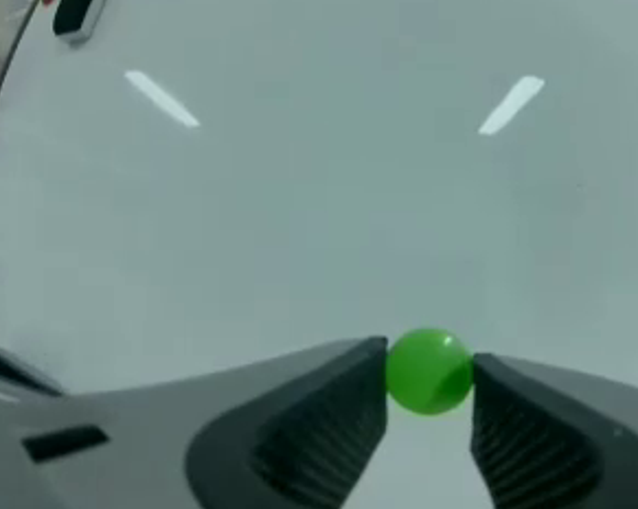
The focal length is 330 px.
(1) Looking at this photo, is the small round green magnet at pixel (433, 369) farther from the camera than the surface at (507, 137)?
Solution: no
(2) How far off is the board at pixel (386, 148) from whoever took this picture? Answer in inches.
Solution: 11
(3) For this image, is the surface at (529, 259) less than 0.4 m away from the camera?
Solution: yes
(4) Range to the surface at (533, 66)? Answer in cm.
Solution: 24
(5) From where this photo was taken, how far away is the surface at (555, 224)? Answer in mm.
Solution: 240
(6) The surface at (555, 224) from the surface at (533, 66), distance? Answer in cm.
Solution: 16
